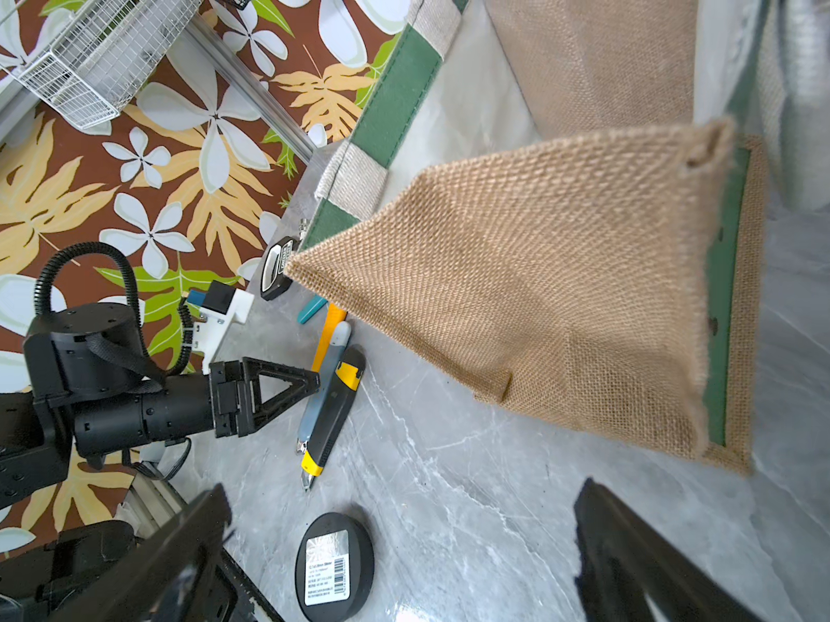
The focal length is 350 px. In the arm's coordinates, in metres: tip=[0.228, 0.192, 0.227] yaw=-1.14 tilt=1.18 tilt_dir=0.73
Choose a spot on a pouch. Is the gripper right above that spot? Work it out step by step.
Pouch: at (544, 301)
Where the gripper would land: (578, 551)
Error right in the image ≈ 0.038 m (measured parallel to the ground, though from here the point appears left of the landing spot)
Error up in the image ≈ 0.109 m
Image right, in the arm's axes = (cos(yaw), sin(yaw)) = (cos(-1.14), sin(-1.14)) = (0.418, -0.909)
Image up, in the arm's axes = (-sin(yaw), cos(yaw)) = (0.909, 0.418)
Move = error right × image right + error up × image up = 0.038 × (0.418, -0.909) + 0.109 × (0.909, 0.418) = (0.115, 0.011) m
Target = tip + move = (0.228, 0.192) + (0.115, 0.011) = (0.343, 0.203) m
Length of the move = √(0.115² + 0.011²) = 0.116 m
Lined up (within 0.02 m)? 0.116 ≥ 0.02, so no
